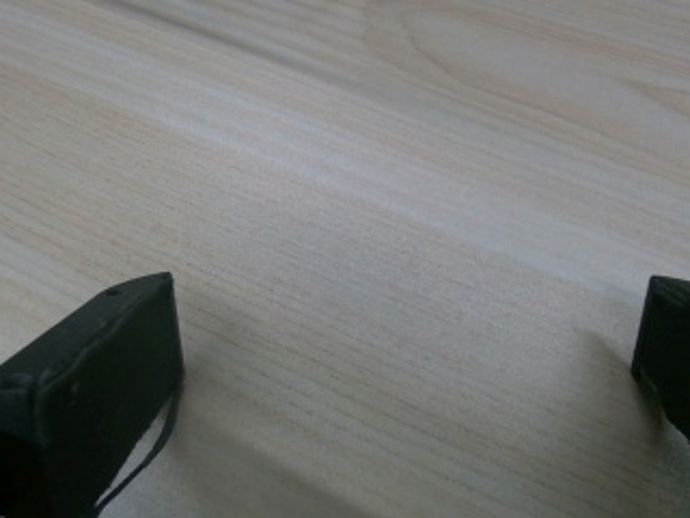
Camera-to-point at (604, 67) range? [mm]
135 mm
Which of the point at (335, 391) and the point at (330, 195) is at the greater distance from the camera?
the point at (330, 195)
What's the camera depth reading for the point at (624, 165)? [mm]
119 mm
